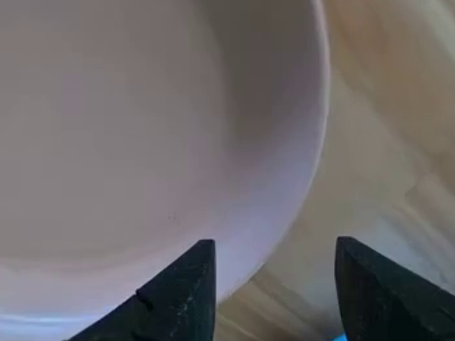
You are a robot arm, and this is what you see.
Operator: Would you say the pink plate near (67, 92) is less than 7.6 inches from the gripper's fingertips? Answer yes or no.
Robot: yes
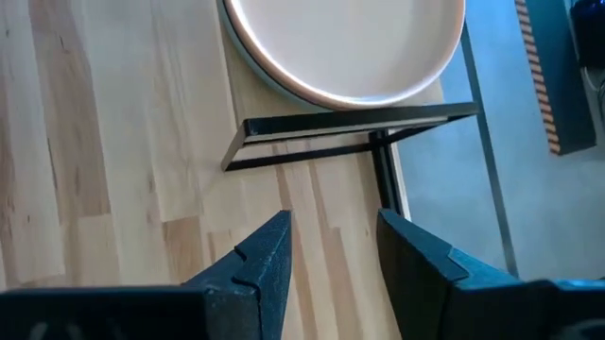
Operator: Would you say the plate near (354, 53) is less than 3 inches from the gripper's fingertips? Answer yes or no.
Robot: no
